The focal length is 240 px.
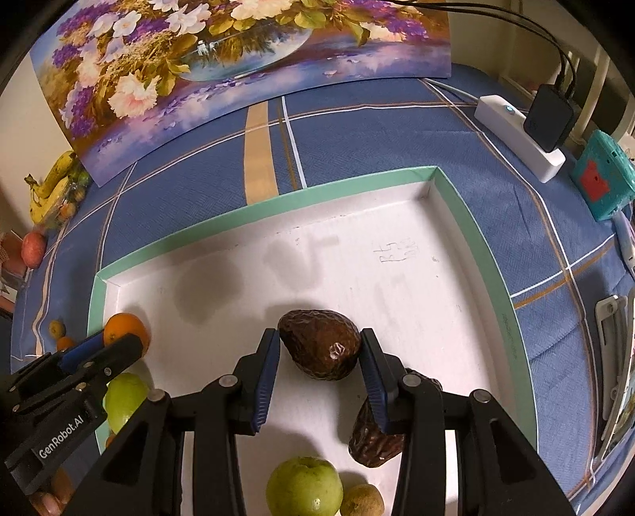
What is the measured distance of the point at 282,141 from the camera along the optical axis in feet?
0.659

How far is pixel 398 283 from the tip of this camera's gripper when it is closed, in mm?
58

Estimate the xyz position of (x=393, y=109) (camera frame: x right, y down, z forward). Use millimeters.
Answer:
(82, -174, 208)

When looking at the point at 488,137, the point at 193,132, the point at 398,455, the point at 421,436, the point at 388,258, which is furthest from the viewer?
the point at 193,132

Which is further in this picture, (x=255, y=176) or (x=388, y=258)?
(x=255, y=176)

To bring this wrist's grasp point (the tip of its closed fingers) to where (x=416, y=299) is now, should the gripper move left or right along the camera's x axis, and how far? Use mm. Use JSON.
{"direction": "right", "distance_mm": 58}

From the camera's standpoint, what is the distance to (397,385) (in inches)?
2.86

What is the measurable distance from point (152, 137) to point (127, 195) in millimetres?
95

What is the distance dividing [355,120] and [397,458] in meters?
0.272

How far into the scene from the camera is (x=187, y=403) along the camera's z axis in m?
0.066

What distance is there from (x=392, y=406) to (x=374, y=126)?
0.741ft

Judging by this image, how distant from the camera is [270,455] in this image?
113 mm

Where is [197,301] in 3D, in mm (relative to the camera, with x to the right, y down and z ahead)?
(-84, 21, 157)

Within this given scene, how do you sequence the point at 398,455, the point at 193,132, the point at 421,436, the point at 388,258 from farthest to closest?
1. the point at 193,132
2. the point at 388,258
3. the point at 398,455
4. the point at 421,436

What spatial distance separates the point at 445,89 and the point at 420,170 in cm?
22.7

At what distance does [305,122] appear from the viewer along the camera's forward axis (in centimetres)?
21.2

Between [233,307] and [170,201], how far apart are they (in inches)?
5.40

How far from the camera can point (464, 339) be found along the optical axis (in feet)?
0.398

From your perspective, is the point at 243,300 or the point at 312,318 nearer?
the point at 312,318

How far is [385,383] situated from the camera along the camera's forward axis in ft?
0.242

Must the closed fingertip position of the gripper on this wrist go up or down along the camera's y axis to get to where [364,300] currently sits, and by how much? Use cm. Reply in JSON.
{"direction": "up", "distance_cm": 2.0}

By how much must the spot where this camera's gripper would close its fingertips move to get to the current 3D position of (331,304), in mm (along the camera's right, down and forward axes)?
(8, -18, 13)

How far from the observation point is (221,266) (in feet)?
0.540

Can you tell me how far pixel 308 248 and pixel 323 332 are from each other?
0.068 m

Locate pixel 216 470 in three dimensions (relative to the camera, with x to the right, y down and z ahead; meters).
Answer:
(-0.023, 0.046, 0.039)

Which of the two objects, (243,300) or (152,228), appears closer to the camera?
(243,300)

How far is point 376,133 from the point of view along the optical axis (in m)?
0.191
